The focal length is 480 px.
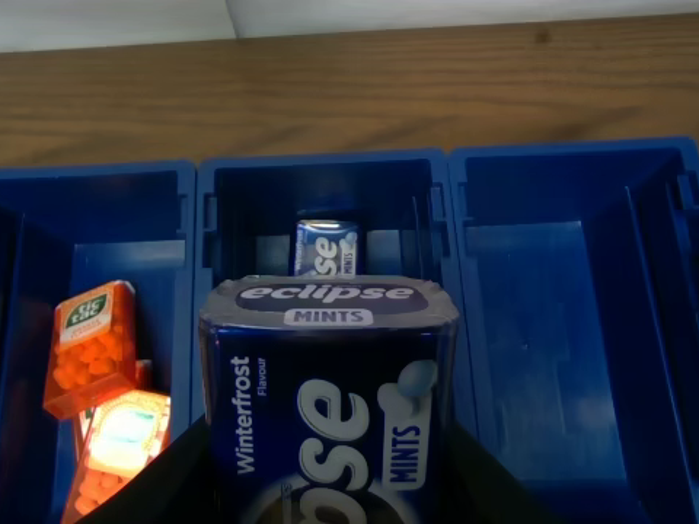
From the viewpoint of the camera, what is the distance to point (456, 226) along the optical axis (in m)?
0.182

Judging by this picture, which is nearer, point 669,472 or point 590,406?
point 669,472

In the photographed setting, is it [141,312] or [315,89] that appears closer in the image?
[141,312]

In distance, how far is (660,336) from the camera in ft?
0.674

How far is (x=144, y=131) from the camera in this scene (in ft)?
0.930

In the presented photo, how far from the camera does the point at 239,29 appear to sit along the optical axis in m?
0.291

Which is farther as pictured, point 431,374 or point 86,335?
point 86,335

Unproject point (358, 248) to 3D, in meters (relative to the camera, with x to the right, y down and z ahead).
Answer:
(0.004, -0.007, 0.235)

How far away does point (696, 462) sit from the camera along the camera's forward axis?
0.619 feet

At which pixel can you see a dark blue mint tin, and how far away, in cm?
(328,393), 6.7 cm

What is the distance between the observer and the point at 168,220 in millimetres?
232

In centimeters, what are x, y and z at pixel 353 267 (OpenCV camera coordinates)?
(0.2, 0.2, 23.1)

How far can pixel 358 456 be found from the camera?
70 mm

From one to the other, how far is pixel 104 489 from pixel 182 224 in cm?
12.4

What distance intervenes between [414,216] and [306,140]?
9.6 cm

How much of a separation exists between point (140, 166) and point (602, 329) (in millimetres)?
234

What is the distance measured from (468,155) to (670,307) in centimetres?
10.6

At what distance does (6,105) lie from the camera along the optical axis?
0.943 feet
